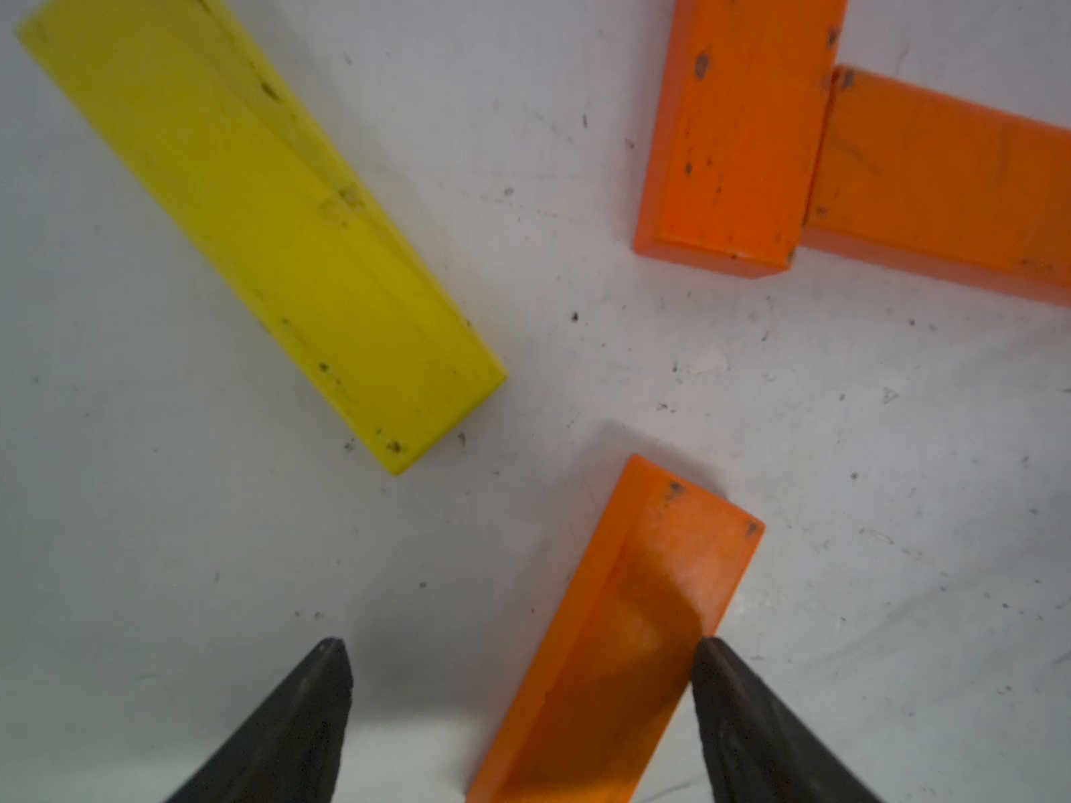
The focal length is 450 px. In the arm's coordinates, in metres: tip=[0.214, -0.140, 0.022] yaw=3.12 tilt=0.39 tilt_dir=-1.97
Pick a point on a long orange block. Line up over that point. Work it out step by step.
Long orange block: at (753, 51)
Going straight down, the gripper lands at: (504, 631)
Error right in the picture ≈ 0.044 m
Error up in the picture ≈ 0.111 m
Picture right, in the arm's axes = (cos(yaw), sin(yaw)) = (cos(3.12), sin(3.12)) = (-1.000, 0.022)
Picture up, in the arm's axes = (-sin(yaw), cos(yaw)) = (-0.022, -1.000)
Move = error right × picture right + error up × picture up = 0.044 × (-1.000, 0.022) + 0.111 × (-0.022, -1.000) = (-0.046, -0.110) m
New position = tip + move = (0.214, -0.140) + (-0.046, -0.110) = (0.168, -0.250) m
Length of the move = √((-0.046)² + (-0.110)²) = 0.119 m
Lined up to begin with (within 0.02 m)? 0.119 ≥ 0.02, so no
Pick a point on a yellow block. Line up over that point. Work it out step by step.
Yellow block: at (160, 68)
Going straight down, the gripper lands at: (504, 631)
Error right in the picture ≈ -0.055 m
Error up in the picture ≈ 0.102 m
Picture right, in the arm's axes = (cos(yaw), sin(yaw)) = (cos(3.12), sin(3.12)) = (-1.000, 0.022)
Picture up, in the arm's axes = (-sin(yaw), cos(yaw)) = (-0.022, -1.000)
Move = error right × picture right + error up × picture up = -0.055 × (-1.000, 0.022) + 0.102 × (-0.022, -1.000) = (0.053, -0.103) m
New position = tip + move = (0.214, -0.140) + (0.053, -0.103) = (0.267, -0.243) m
Length of the move = √(0.053² + (-0.103)²) = 0.116 m
Lined up to begin with (within 0.02 m)? 0.116 ≥ 0.02, so no
